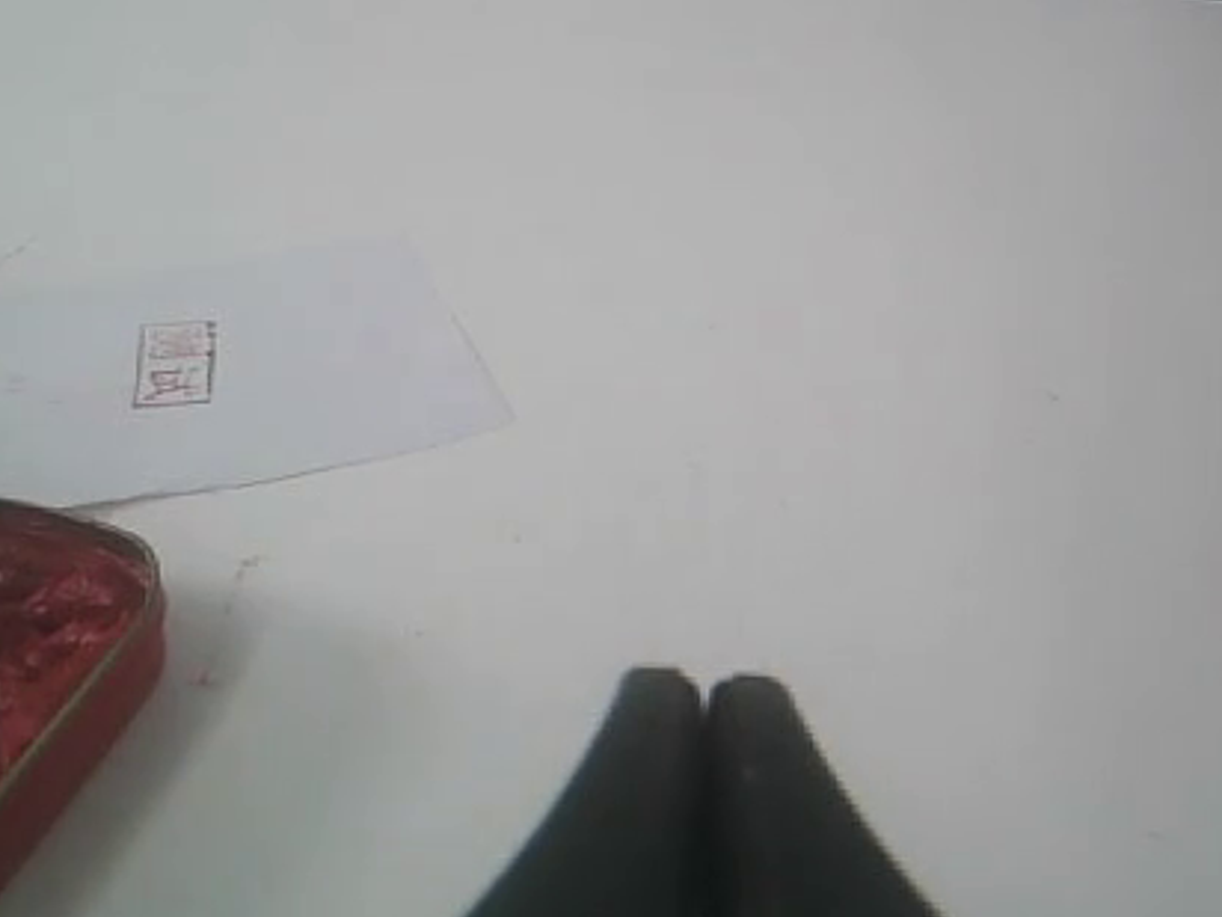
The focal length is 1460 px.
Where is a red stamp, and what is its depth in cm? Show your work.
Position in the image: (179, 351)
Edge pixels: (137, 365), (215, 365)
Size in pixels = 215 − 137 = 78 px
Actual size ≈ 2.1 cm
Depth = focal length × actual size ÷ size in pixels = 1460 × 2.1 ÷ 78 = 39.3 cm
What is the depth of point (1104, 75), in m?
0.605
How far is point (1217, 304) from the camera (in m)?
0.470
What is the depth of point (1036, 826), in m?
0.304
